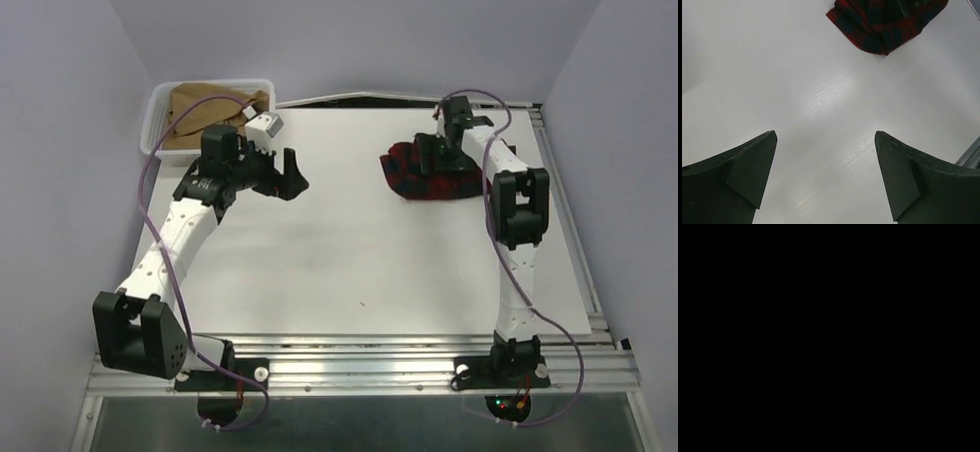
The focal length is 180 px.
Find the distance between the plaid skirt at (882, 24) and the spot at pixel (856, 95).
17.9 cm
Find the distance between the spot at pixel (877, 113) and the spot at pixel (708, 37).
36.8 cm
Find the distance between the spot at pixel (911, 191) and the spot at pixel (792, 21).
40.1 cm
Find the distance between the spot at pixel (718, 74) and the spot at pixel (892, 191).
34.9 cm
Tell me the distance from the viewpoint to the plaid skirt at (882, 24).
42.0 cm
How much farther off is the spot at pixel (708, 37) than the spot at pixel (892, 191)?
22.3 cm
The spot at pixel (911, 191) and the spot at pixel (856, 95): how much farther off is the second one?
31.8 cm
Verify: the spot at pixel (718, 74) has smaller depth from the camera than the spot at pixel (877, 113). (yes/no)
Yes
